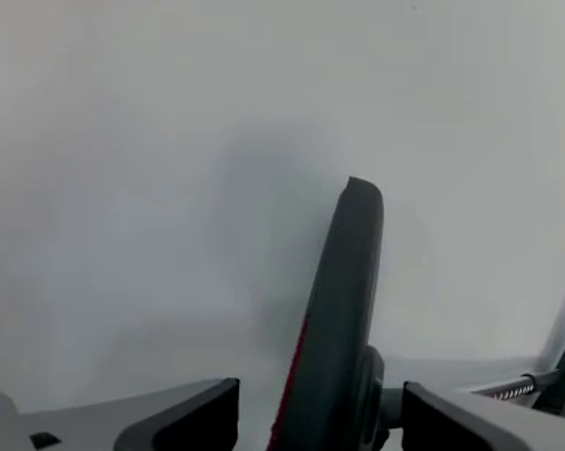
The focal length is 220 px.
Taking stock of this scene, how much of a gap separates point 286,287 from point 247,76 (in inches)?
6.92

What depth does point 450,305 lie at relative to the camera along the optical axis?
0.206 meters

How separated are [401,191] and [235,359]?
0.220 m

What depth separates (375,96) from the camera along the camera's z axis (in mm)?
185

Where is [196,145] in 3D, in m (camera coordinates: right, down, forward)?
(-0.067, -0.063, 0.177)

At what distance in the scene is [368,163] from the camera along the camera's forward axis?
0.189 meters

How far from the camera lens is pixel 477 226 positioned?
8.04 inches

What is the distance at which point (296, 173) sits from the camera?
182mm

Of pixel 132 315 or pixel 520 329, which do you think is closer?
pixel 132 315

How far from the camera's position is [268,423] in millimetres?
192

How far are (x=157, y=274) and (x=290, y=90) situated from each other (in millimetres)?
182

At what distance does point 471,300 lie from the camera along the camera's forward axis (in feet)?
0.681

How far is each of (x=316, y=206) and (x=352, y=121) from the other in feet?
0.261

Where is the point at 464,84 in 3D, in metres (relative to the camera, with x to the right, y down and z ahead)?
(0.193, -0.173, 0.195)

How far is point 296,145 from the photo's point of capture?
18.1cm

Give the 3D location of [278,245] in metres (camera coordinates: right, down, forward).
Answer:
(-0.003, 0.016, 0.184)

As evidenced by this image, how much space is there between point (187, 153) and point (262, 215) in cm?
7.7

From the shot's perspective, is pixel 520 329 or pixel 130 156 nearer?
pixel 130 156

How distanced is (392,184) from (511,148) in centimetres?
20.1

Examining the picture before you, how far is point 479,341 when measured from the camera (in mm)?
210
